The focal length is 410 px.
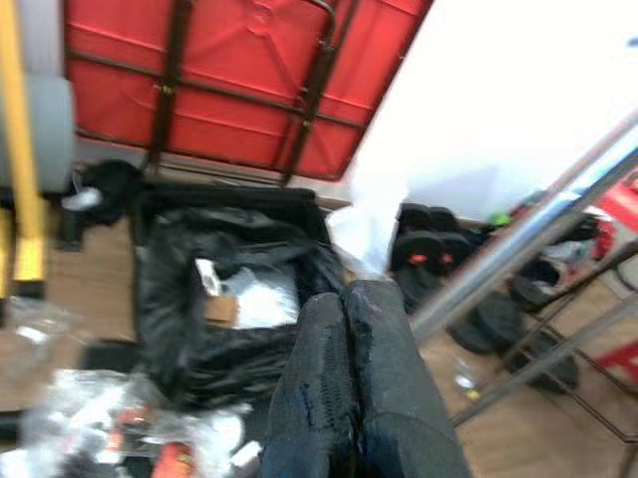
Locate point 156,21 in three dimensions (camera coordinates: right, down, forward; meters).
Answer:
(-0.371, -0.452, 0.851)

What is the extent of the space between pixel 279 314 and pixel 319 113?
1.848 ft

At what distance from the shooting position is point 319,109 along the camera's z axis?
1.104m

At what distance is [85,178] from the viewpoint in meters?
0.997

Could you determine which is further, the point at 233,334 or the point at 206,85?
the point at 206,85

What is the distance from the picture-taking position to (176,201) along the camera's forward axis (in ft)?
2.737

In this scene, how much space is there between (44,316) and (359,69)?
0.922 metres

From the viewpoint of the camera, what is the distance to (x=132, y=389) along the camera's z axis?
0.731m

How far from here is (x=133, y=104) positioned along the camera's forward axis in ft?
3.098

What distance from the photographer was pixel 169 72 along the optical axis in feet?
2.951

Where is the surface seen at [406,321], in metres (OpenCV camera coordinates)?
(0.016, 0.018, 0.083)

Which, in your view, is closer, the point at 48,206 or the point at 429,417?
the point at 429,417

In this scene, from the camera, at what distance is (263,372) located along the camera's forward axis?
790 millimetres

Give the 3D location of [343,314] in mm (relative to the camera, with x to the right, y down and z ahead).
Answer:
(3, 17, 86)

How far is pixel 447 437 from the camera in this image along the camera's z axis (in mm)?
69

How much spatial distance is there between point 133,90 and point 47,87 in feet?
0.560

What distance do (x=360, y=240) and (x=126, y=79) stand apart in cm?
75.8

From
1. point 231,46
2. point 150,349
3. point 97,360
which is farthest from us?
point 231,46

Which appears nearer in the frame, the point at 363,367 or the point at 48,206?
the point at 363,367

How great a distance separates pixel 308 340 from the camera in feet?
0.254

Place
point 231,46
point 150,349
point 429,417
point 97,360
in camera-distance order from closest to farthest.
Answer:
point 429,417, point 150,349, point 97,360, point 231,46

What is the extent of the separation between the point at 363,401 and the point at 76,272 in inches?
39.51

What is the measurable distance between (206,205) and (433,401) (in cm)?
84.8
